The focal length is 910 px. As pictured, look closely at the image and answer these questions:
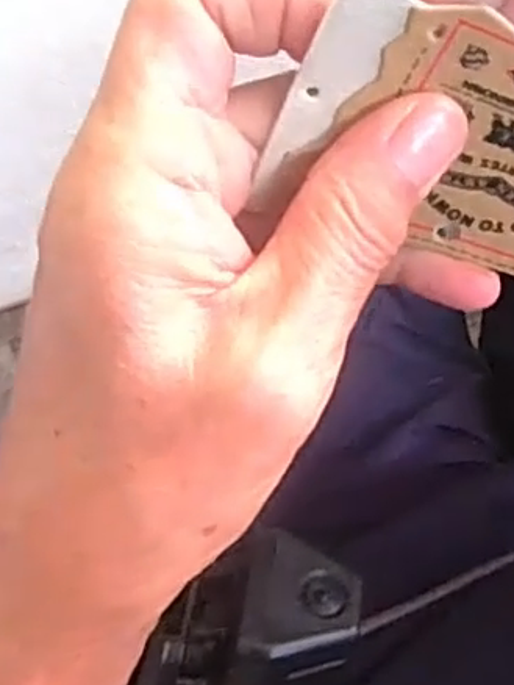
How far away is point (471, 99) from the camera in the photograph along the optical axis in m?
0.173

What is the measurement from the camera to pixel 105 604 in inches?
7.14

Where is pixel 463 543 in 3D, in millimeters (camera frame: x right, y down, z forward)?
(95, 90, 420)

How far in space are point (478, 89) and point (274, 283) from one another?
56 millimetres

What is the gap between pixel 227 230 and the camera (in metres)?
0.168

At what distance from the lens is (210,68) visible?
0.163 meters

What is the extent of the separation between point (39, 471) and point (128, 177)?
0.187ft

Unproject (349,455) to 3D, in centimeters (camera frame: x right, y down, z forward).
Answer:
(4.9, 5.7, 47.8)

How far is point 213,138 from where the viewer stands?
16.5cm

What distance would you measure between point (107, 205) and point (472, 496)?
0.319 metres

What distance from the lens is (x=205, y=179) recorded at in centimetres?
16.2

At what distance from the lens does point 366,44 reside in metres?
0.164

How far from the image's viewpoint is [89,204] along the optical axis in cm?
15.8

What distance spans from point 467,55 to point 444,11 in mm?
11

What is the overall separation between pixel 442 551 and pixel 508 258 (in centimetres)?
24.5

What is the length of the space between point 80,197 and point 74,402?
36 millimetres

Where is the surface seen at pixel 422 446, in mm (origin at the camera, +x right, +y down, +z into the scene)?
(86, 52, 468)

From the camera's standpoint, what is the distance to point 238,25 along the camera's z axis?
0.539 feet
